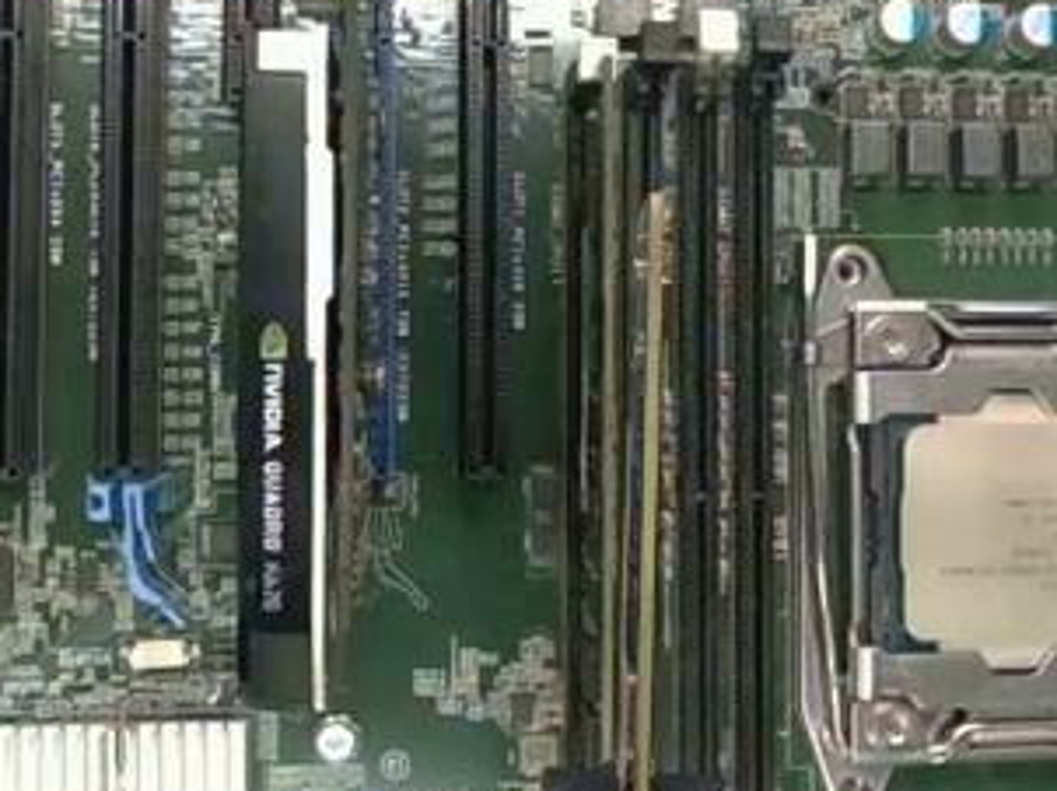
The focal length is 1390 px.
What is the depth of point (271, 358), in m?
0.177
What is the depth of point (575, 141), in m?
0.249
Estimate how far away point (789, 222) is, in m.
0.256
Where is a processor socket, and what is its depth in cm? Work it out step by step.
Location: (999, 544)
Endpoints: (999, 305), (1010, 756)
Size in the image = sqrt((1010 - 999)^2 + (756 - 305)^2) = 451 px
Actual size: about 8.2 cm
Distance = focal length * actual size / size in the image = 1390 * 8.2 / 451 = 25.3 cm
